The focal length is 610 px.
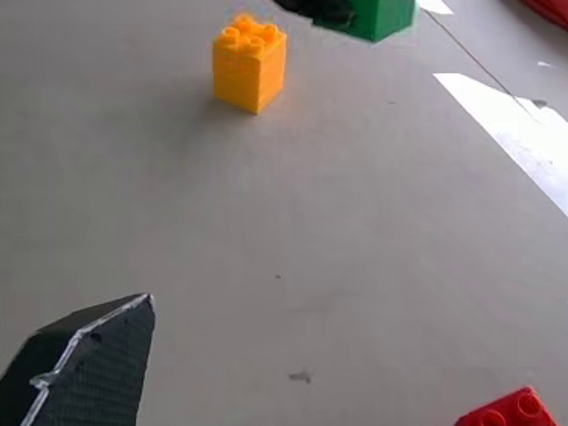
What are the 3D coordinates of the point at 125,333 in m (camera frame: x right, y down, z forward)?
(-0.023, 0.018, 0.089)

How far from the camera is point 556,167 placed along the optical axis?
0.34 meters

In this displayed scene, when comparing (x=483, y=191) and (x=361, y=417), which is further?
(x=483, y=191)

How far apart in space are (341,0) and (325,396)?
0.16 m

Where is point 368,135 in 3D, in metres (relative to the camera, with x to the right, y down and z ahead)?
(0.049, -0.044, 0.345)

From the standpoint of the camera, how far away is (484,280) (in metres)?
0.28

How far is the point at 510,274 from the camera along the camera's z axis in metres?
0.28

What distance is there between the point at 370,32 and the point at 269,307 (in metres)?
0.12

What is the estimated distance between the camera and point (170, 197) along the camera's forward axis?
0.30 meters

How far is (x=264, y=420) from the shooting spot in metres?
0.22

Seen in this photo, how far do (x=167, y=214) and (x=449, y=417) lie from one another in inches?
6.16

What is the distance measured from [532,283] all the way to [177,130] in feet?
0.65

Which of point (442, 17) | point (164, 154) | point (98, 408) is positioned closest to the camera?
point (98, 408)

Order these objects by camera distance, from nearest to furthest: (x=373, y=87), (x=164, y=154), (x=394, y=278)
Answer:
(x=394, y=278) < (x=164, y=154) < (x=373, y=87)

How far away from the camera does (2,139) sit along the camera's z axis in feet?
1.04

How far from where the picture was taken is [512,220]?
0.31 metres

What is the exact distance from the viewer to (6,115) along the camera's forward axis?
1.085ft

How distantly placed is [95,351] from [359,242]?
0.22m

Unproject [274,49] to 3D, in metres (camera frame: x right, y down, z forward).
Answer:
(-0.005, -0.088, 0.333)

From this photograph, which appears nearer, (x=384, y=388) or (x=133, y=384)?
(x=133, y=384)

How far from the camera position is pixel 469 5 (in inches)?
18.29

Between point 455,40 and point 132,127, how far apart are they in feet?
0.78

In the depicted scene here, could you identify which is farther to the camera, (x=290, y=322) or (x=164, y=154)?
(x=164, y=154)
